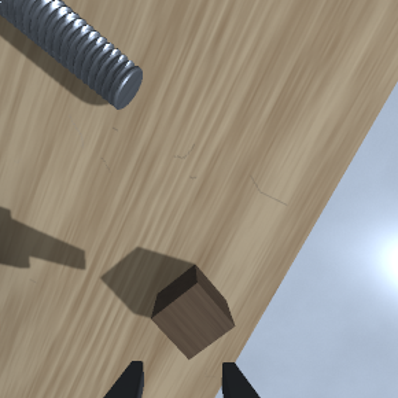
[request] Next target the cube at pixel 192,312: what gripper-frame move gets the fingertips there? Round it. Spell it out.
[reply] right zero centimetres; up one centimetre; forward three centimetres
